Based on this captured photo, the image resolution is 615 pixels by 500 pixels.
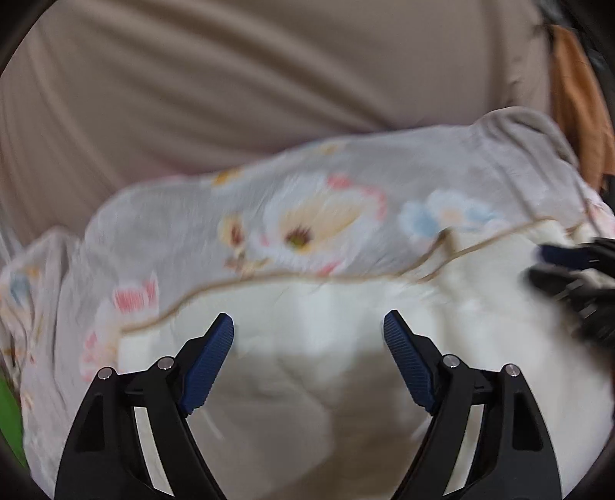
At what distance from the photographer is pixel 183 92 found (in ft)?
1.014

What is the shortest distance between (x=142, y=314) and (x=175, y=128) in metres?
0.340

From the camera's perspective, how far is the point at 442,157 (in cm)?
36.6

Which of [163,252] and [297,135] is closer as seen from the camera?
[163,252]

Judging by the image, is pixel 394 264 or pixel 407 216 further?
pixel 407 216

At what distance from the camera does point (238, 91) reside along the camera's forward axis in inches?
13.26

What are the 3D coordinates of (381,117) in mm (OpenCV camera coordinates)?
(163, -291, 438)

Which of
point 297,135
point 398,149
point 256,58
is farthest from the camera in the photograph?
point 297,135

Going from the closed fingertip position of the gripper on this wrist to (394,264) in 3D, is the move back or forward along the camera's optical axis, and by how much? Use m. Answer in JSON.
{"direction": "forward", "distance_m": 0.120}

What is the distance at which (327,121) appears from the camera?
16.76 inches

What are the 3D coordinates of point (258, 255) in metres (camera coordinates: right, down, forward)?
(-0.062, 0.005, 0.296)

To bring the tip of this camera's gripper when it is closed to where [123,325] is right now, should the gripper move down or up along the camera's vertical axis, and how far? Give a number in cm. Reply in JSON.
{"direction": "down", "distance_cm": 6.6}

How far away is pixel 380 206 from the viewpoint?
30.1 cm

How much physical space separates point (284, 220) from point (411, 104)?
401mm

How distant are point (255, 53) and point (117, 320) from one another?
468 mm

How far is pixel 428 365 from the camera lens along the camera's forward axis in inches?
2.82

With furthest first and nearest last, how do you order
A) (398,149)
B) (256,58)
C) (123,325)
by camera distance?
(398,149) → (256,58) → (123,325)

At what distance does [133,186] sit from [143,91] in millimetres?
226

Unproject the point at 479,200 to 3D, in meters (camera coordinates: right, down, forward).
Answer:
(0.262, -0.077, 0.286)

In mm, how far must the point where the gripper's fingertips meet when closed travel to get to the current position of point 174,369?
79

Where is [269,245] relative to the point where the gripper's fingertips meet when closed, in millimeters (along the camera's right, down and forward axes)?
(-48, -43, 174)

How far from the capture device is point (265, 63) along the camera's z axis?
0.309 m

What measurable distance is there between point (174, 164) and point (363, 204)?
390 mm

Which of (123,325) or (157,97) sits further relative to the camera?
(157,97)

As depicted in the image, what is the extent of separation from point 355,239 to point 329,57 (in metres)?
0.334

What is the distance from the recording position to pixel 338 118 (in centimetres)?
42.5

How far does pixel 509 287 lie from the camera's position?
0.158m
